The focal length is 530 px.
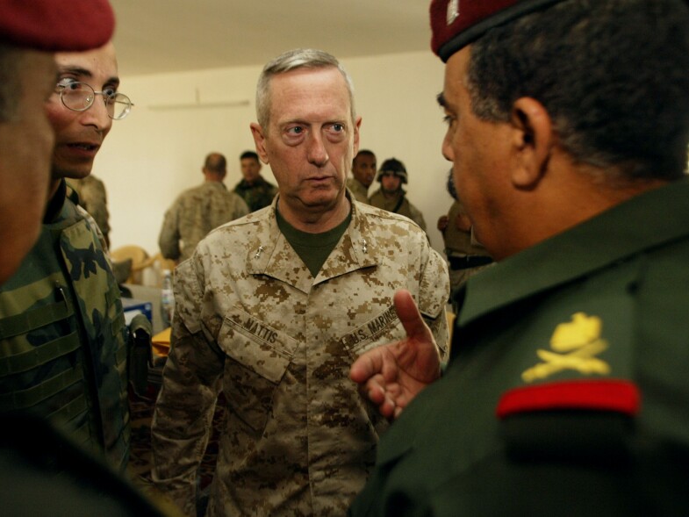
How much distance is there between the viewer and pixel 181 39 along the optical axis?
19.8 ft

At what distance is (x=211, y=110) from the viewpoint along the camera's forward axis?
7.72 metres

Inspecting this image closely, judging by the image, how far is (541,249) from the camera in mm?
680

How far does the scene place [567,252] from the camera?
2.14 ft

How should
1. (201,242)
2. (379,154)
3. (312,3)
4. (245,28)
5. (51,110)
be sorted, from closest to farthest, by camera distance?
1. (51,110)
2. (201,242)
3. (312,3)
4. (245,28)
5. (379,154)

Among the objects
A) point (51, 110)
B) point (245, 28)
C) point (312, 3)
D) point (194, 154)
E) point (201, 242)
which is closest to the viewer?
point (51, 110)

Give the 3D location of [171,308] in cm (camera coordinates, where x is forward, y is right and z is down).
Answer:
(291, -95, 28)

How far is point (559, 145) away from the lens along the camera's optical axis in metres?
0.65

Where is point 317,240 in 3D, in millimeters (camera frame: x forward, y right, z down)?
(1497, -77, -52)

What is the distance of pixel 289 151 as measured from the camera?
57.6 inches

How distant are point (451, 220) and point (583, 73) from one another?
4.77 metres

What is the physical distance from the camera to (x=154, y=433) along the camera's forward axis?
1.48 meters

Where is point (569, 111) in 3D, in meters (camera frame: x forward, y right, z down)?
(0.64, 0.27, -0.18)

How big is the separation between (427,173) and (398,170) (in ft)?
2.92

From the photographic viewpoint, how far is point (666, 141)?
0.63 meters

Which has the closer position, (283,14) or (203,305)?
(203,305)

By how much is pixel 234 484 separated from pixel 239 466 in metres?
0.06

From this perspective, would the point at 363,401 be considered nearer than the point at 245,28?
Yes

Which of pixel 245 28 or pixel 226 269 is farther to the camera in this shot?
pixel 245 28

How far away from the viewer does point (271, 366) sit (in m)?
1.36

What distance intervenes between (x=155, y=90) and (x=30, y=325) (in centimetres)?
782

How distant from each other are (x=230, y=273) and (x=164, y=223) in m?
4.21

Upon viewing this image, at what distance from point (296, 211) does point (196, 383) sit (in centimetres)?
55
